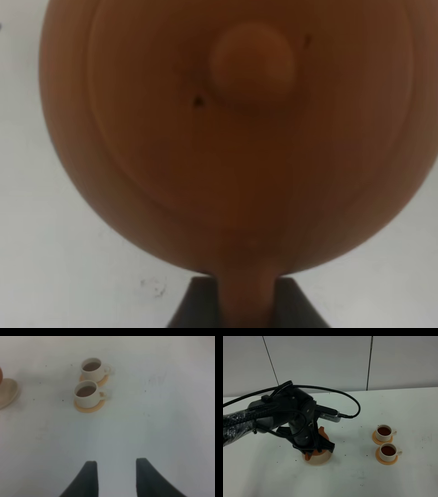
Measured from the camera, the spot at pixel (3, 69) is 214 mm away.
The segment joining the spot at pixel (3, 69) and the spot at pixel (403, 274) has a length of 174 mm.
Seen from the camera, the spot at pixel (420, 309) lies at a depth of 219 mm.
Judging by eye, the spot at pixel (403, 274) is 216 mm from the camera.
